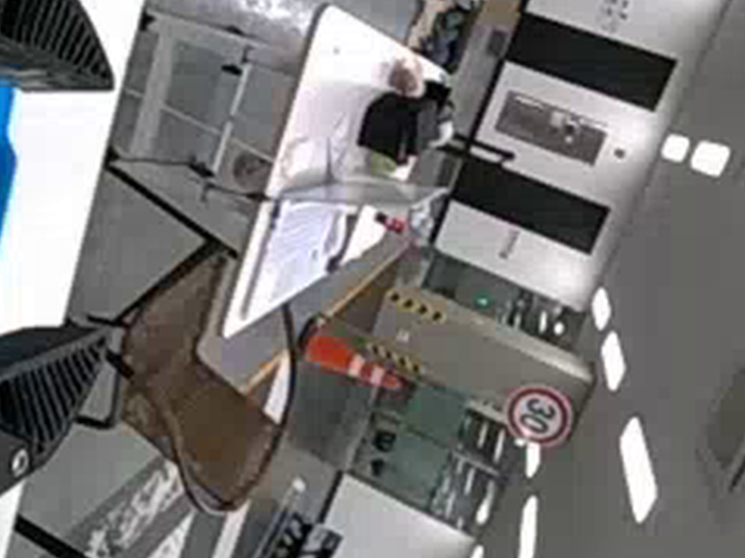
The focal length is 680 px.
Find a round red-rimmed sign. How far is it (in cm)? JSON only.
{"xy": [537, 409], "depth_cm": 495.5}
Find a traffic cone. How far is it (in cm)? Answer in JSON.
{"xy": [331, 356], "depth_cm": 498.0}
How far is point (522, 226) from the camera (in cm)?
868.9
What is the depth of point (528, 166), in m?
8.610
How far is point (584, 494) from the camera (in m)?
6.089
